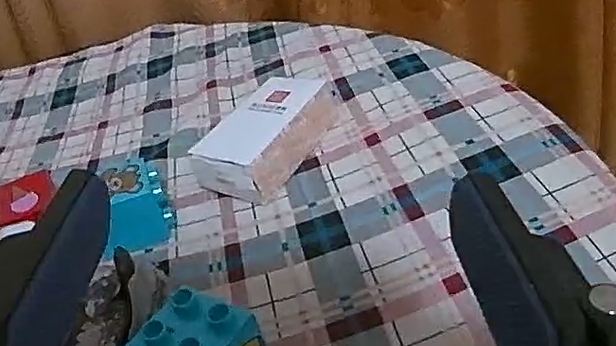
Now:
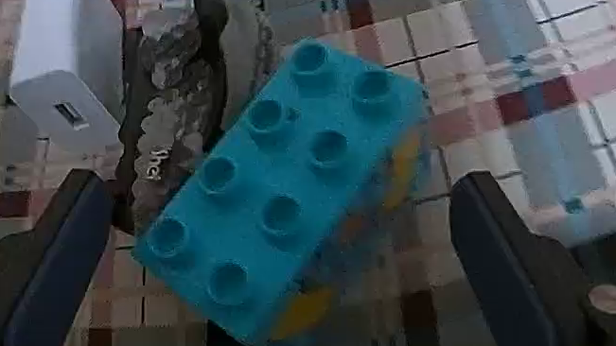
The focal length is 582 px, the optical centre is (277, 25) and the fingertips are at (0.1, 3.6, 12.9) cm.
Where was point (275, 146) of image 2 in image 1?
out of view
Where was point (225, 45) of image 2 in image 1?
[131, 290]
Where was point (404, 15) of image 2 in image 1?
[267, 272]
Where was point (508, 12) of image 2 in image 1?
[341, 266]
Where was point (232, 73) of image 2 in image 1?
[136, 307]
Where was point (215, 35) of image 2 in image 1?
[125, 283]
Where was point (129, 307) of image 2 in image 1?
out of view
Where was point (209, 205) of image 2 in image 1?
out of view
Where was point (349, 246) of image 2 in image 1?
out of view
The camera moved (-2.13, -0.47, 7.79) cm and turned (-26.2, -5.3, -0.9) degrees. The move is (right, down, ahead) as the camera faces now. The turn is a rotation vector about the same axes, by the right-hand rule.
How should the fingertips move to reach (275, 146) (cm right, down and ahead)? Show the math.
Same point in image 1: out of view, so can't triangulate
Depth by eye ≈ 11.6 cm
Right of the camera = (x - centre x) * depth / focal length = (275 - 277) * 11.6 / 582 = 0.0 cm
Down from the camera = (y - centre y) * depth / focal length = (146 - 25) * 11.6 / 582 = 2.4 cm
Offset = (right, down, depth) - fingertips = (0.0, 2.4, 11.6) - (0.1, 3.6, 12.9) = (-0.1, -1.2, -1.3) cm
Would the fingertips close on that exact spot? maybe
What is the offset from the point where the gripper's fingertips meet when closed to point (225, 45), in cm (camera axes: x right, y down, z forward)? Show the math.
Same point in image 1: (131, 290)
Lens distortion: too large to triangulate
Depth by eye ≈ 13.5 cm
Right of the camera = (x - centre x) * depth / focal length = (225 - 277) * 13.5 / 582 = -1.2 cm
Down from the camera = (y - centre y) * depth / focal length = (45 - 25) * 13.5 / 582 = 0.5 cm
Offset = (right, down, depth) - fingertips = (-1.2, 0.5, 13.5) - (0.1, 3.6, 12.9) = (-1.3, -3.1, 0.6) cm
Would the fingertips close on that exact spot? no
